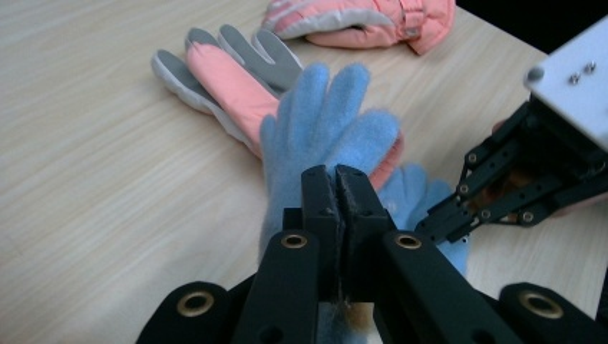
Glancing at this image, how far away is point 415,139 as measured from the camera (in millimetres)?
289

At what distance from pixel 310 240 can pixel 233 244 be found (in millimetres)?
155

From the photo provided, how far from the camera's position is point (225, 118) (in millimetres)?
238

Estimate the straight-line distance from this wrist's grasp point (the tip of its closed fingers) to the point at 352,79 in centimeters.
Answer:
7.6

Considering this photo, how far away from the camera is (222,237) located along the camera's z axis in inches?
8.51

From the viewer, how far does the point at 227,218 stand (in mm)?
223

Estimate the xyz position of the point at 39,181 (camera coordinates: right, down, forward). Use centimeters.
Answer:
(-18.8, 0.6, 22.0)

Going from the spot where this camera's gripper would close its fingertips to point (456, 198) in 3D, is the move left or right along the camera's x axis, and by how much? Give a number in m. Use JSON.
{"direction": "right", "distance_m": 0.093}

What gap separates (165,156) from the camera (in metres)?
0.242

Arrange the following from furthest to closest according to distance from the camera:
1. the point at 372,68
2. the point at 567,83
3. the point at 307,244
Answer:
the point at 372,68 > the point at 567,83 > the point at 307,244

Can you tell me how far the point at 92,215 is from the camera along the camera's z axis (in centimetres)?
21.2

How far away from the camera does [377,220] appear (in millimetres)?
78

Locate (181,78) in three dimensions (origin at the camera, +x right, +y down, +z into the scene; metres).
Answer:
(-0.099, -0.076, 0.250)

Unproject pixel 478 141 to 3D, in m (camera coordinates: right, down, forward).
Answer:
(0.169, -0.030, 0.300)

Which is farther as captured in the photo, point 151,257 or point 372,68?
point 372,68

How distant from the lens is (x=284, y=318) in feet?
0.166

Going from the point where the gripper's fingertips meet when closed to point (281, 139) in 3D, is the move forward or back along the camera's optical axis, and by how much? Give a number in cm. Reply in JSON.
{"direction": "forward", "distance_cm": 4.5}

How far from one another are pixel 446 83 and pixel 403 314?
1.083 feet

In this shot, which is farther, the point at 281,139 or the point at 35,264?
the point at 35,264

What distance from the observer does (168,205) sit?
0.222 meters

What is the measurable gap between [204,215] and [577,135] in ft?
0.770

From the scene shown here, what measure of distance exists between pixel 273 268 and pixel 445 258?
0.118 ft

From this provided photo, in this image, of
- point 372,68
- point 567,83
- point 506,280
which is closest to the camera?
point 567,83

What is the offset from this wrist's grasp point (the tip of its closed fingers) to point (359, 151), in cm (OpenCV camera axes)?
(1.4, -1.6, 2.0)

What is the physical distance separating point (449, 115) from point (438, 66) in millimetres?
74

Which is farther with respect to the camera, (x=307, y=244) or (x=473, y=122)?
(x=473, y=122)

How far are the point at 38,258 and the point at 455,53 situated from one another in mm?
436
